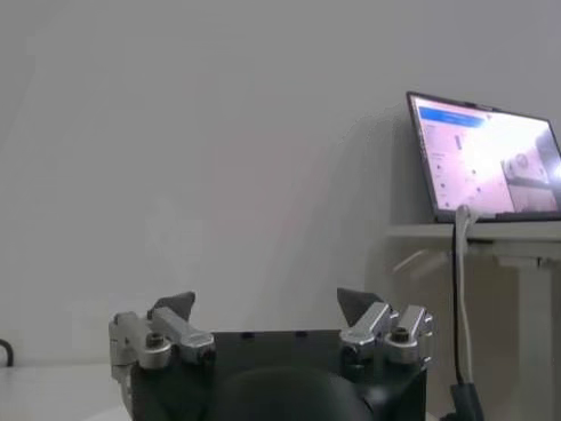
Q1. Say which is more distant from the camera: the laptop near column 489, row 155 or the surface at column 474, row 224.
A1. The laptop near column 489, row 155.

